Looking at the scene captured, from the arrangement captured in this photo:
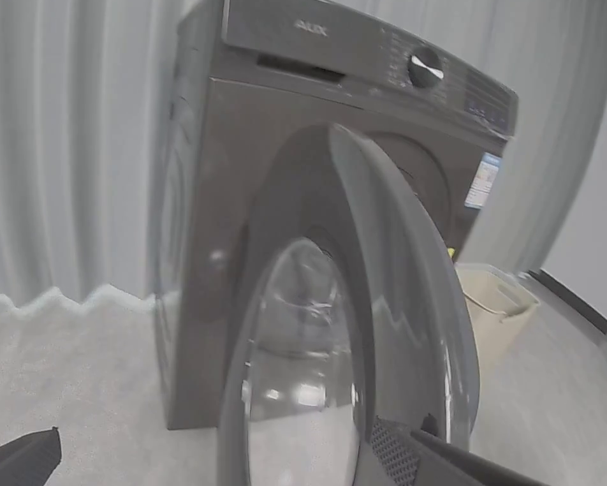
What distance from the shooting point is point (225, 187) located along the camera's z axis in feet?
1.40

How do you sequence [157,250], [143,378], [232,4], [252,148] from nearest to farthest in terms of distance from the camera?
[232,4], [252,148], [143,378], [157,250]

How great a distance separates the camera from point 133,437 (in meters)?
0.59

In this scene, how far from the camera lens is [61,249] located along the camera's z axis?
0.81 meters

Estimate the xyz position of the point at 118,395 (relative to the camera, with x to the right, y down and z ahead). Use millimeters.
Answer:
(-438, 378, 675)

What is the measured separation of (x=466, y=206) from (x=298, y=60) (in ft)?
1.50

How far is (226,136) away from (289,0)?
184 millimetres

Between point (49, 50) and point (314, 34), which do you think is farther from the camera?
point (49, 50)

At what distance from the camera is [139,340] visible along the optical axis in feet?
2.82

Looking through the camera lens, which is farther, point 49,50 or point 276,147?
point 49,50

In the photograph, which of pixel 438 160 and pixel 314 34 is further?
pixel 438 160

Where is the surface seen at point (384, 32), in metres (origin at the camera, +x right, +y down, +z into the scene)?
(0.124, -0.283, 0.424)

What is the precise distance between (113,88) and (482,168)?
86.1cm

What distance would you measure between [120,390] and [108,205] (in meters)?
0.53

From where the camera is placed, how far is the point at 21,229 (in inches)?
28.30

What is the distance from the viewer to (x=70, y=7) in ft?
1.79

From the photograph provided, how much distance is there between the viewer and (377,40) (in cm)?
42.1

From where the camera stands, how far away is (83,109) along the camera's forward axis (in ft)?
2.25

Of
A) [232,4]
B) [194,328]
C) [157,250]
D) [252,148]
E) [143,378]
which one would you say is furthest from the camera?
[157,250]

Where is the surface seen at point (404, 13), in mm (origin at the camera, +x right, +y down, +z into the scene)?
(367, -739, 989)

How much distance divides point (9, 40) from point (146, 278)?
0.80 m

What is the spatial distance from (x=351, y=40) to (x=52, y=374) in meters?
0.94

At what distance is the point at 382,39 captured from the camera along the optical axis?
1.394 ft
